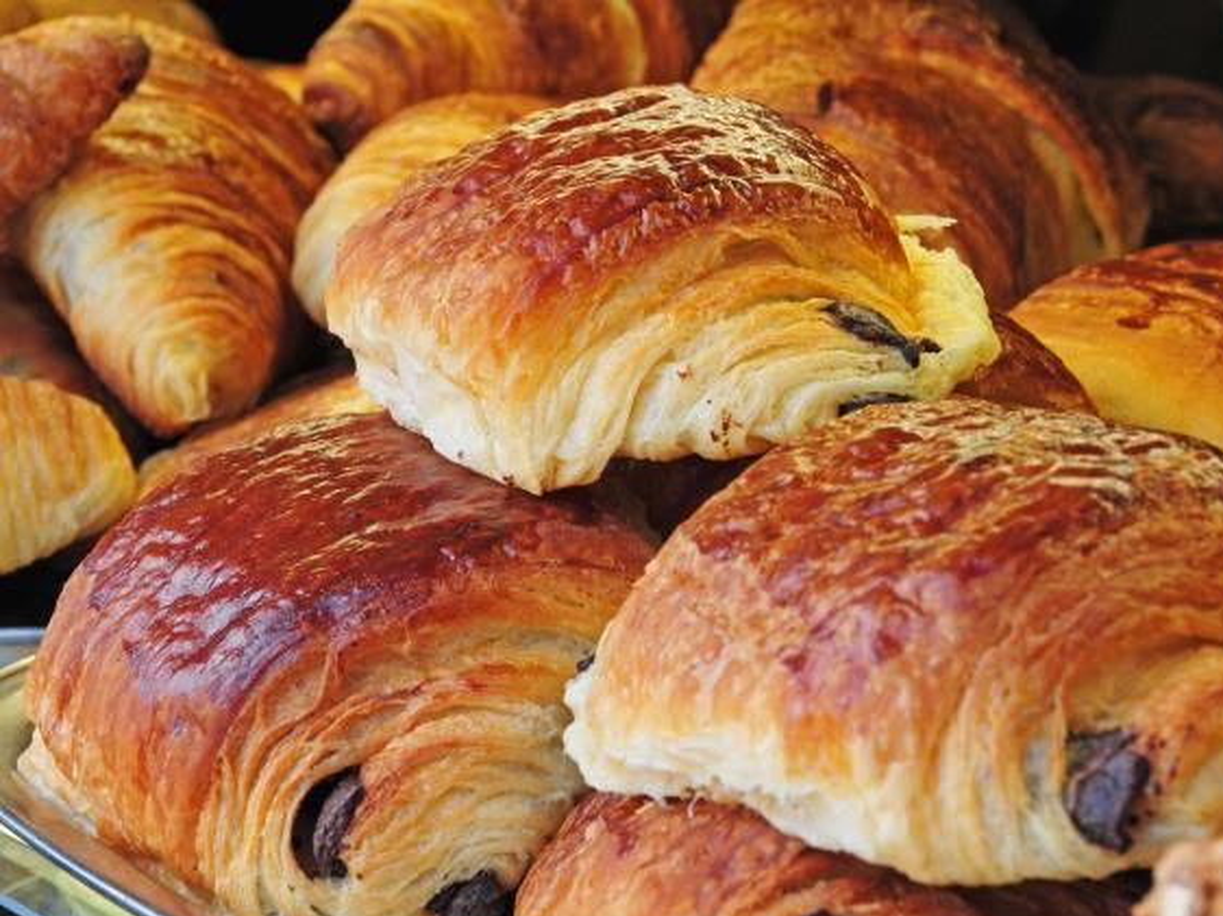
The width across the dark chocolate piece at (1104, 786) works out to 0.012 m.
As the crow flies, the soft pastry roll at (640, 290) to the dark chocolate piece at (1104, 786) is 0.125 m.
The range from the camera to the soft pastry roll at (640, 290) is 0.473 m.
